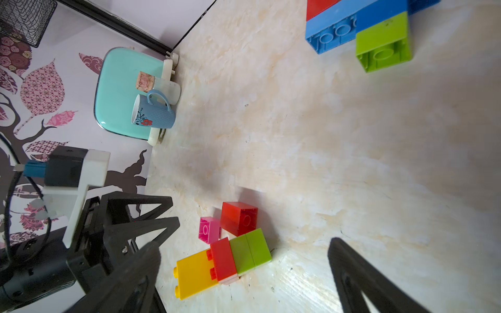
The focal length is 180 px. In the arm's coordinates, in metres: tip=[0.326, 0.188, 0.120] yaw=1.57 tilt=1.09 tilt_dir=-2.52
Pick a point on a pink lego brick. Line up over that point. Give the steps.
Pink lego brick: at (209, 230)
Spot straight below the gripper: (332, 237)
Error right in the picture ≈ -0.176 m
Error up in the picture ≈ -0.003 m
Picture right, in the arm's axes = (cos(yaw), sin(yaw)) = (cos(1.57), sin(1.57)) = (0.001, 1.000)
Picture up, in the arm's axes = (-sin(yaw), cos(yaw)) = (-1.000, 0.001)
Move = error right * picture right + error up * picture up = -0.176 * (0.001, 1.000) + (-0.003) * (-1.000, 0.001) = (0.003, -0.176) m
Goal = tip + move = (0.326, 0.188) + (0.003, -0.176) = (0.329, 0.012) m
Distance to move = sqrt(0.003^2 + (-0.176)^2) = 0.176 m
Lined up already (within 0.02 m)? 0.176 >= 0.02, so no
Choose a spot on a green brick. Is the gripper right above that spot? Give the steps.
Green brick: at (383, 41)
Spot straight below the gripper: (332, 237)
Error right in the picture ≈ 0.075 m
Error up in the picture ≈ 0.131 m
Picture right, in the arm's axes = (cos(yaw), sin(yaw)) = (cos(1.57), sin(1.57)) = (0.001, 1.000)
Picture up, in the arm's axes = (-sin(yaw), cos(yaw)) = (-1.000, 0.001)
Move = error right * picture right + error up * picture up = 0.075 * (0.001, 1.000) + 0.131 * (-1.000, 0.001) = (-0.131, 0.075) m
Goal = tip + move = (0.326, 0.188) + (-0.131, 0.075) = (0.195, 0.263) m
Distance to move = sqrt((-0.131)^2 + 0.075^2) = 0.151 m
Lined up (within 0.02 m)? 0.151 >= 0.02, so no
